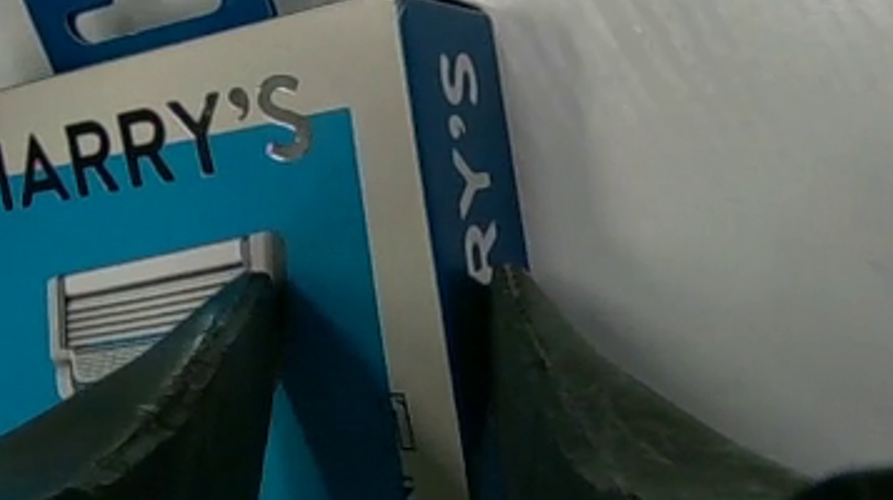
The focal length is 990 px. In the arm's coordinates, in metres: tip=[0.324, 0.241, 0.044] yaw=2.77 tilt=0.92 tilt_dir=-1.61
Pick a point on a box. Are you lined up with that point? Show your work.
Box: at (321, 148)
Spot straight below the gripper: (382, 289)
Offset right in the picture: about -0.004 m
Offset up in the picture: about 0.022 m
Picture right, in the arm's axes = (cos(yaw), sin(yaw)) = (cos(2.77), sin(2.77)) = (-0.932, 0.363)
Picture up, in the arm's axes = (-sin(yaw), cos(yaw)) = (-0.363, -0.932)
Move = offset right * picture right + offset up * picture up = -0.004 * (-0.932, 0.363) + 0.022 * (-0.363, -0.932) = (-0.004, -0.022) m
Goal = tip + move = (0.324, 0.241) + (-0.004, -0.022) = (0.320, 0.219) m
Length of the move = sqrt((-0.004)^2 + (-0.022)^2) = 0.022 m
Lined up (within 0.02 m)? 0.022 >= 0.02, so no
